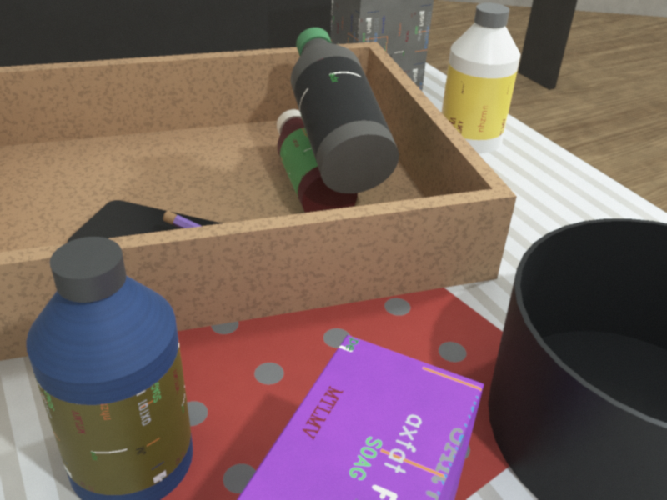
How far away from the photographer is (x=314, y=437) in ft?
0.905

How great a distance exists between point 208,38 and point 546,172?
0.560 metres

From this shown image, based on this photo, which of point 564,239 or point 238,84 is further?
point 238,84

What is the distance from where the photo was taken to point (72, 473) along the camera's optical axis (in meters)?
0.347

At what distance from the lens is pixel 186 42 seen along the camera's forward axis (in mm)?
975

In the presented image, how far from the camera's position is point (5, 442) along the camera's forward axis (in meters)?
0.387

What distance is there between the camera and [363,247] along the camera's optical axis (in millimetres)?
464

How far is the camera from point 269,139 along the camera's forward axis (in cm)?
67.7

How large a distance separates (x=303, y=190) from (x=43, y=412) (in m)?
0.250

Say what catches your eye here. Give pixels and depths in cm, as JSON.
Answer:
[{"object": "bottle", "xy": [111, 377], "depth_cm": 29.8}]

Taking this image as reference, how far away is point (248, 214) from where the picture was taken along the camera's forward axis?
1.875 ft

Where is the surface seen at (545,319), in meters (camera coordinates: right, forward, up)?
(0.141, 0.455, -0.046)

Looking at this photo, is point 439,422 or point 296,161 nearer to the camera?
point 439,422

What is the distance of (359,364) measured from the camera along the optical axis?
30.9cm

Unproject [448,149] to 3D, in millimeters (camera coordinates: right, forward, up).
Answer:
(91, 544, 80)

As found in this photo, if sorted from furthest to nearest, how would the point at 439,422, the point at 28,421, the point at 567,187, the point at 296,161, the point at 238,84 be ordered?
1. the point at 238,84
2. the point at 567,187
3. the point at 296,161
4. the point at 28,421
5. the point at 439,422

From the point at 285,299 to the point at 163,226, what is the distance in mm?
132

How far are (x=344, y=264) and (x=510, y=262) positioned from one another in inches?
5.88
